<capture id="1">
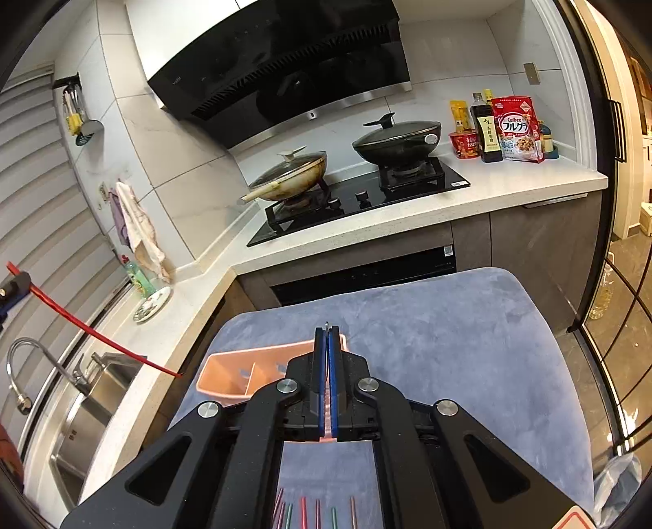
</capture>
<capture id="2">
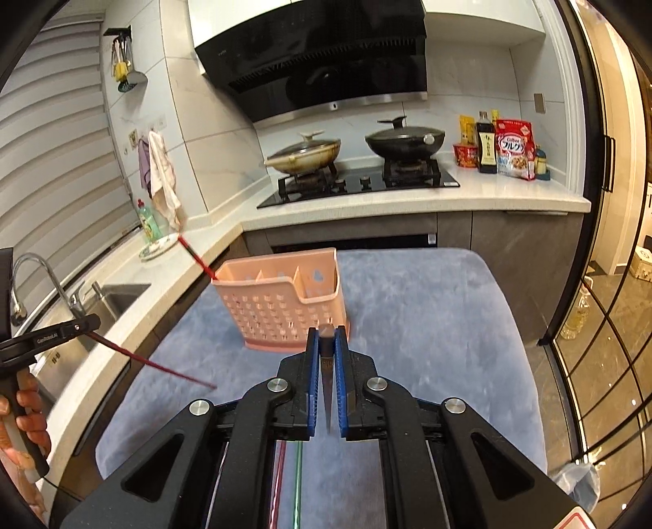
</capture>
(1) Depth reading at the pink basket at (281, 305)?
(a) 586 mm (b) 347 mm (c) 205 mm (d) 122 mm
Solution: b
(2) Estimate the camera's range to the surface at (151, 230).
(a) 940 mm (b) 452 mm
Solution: a
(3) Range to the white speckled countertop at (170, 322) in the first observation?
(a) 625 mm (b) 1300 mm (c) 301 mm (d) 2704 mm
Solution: a
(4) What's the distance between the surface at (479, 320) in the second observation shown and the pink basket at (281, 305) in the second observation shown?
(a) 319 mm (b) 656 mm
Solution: a
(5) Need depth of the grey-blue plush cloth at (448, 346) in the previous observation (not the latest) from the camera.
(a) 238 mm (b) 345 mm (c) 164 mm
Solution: b
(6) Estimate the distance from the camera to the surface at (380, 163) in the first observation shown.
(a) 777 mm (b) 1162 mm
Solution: a
